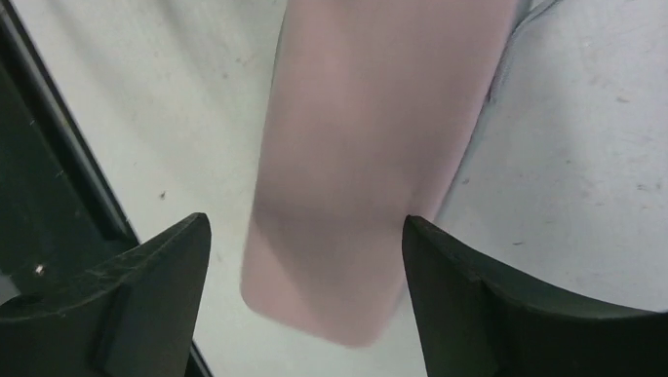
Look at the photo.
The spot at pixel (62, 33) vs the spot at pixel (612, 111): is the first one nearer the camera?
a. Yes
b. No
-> b
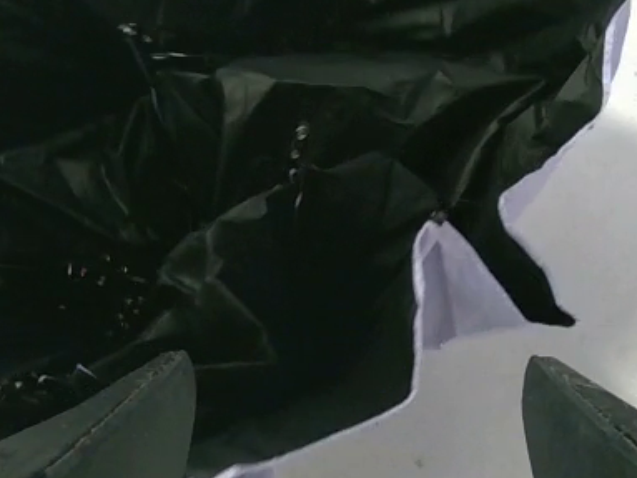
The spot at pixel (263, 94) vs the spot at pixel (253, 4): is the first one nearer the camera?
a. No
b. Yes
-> b
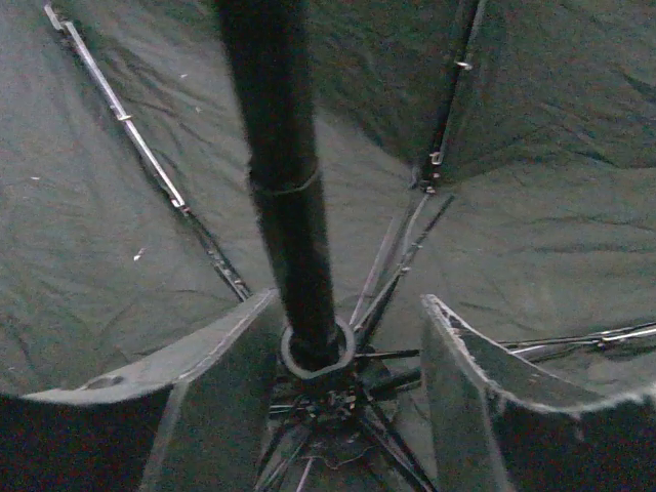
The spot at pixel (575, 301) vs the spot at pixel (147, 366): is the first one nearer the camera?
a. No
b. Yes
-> a
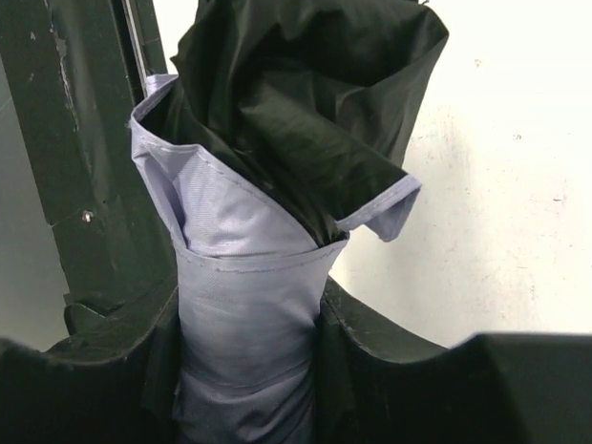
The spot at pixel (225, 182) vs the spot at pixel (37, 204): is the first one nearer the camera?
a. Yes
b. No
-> a
